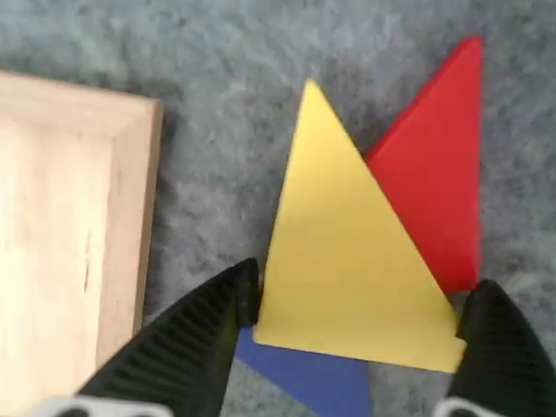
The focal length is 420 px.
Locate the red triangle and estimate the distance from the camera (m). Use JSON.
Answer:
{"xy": [437, 189], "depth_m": 0.111}

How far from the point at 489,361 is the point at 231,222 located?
7.4 centimetres

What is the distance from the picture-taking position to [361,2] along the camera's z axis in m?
0.11

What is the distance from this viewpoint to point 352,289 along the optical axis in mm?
111

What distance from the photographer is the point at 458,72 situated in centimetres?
10.4

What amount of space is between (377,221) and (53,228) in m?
0.09

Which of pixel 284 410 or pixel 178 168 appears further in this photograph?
pixel 284 410

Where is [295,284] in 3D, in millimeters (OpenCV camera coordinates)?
(5, 20, 112)

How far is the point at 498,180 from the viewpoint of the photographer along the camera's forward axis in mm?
122

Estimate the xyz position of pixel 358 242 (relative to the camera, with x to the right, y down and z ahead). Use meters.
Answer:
(0.020, 0.009, 0.108)

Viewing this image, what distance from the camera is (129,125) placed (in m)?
0.10

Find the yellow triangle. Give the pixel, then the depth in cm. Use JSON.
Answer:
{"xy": [344, 254], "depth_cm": 10.9}

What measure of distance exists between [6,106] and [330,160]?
80 mm

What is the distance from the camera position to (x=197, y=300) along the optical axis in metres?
0.10

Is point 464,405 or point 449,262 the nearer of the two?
point 464,405

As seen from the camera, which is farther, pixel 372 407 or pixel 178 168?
pixel 372 407

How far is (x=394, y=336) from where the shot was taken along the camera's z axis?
0.370 feet

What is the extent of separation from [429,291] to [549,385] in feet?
0.11

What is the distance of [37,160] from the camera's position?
0.11 meters
